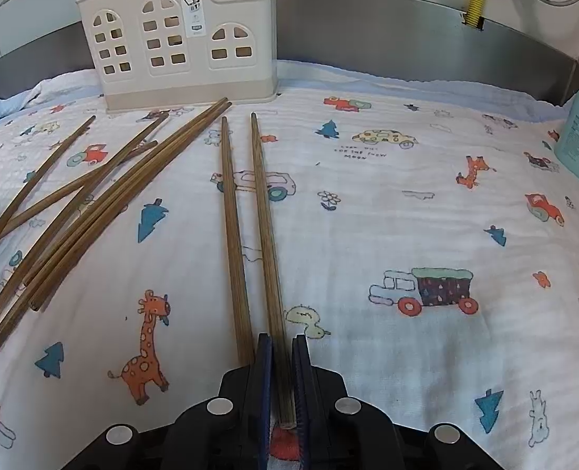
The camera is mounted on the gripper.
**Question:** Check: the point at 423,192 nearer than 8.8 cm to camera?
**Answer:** No.

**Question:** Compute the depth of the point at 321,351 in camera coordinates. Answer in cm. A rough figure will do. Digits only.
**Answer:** 13

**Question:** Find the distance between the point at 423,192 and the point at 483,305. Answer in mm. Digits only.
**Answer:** 86

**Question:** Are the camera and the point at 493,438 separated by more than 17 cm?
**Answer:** No.

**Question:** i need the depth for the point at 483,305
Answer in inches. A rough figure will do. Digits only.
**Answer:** 5

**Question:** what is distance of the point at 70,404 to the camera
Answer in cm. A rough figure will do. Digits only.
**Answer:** 10

